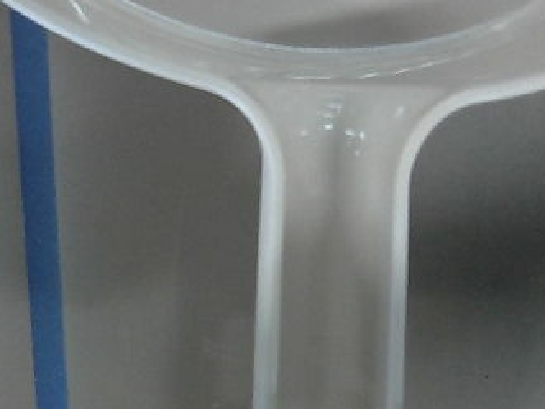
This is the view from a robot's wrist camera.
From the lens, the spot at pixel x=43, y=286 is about 22 cm away.
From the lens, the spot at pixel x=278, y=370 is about 17 cm away.
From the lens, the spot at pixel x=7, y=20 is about 21 cm away.
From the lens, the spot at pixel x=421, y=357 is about 23 cm away.
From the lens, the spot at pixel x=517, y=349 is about 24 cm away.
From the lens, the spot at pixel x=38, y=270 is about 22 cm away.
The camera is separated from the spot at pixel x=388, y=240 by 17 cm.
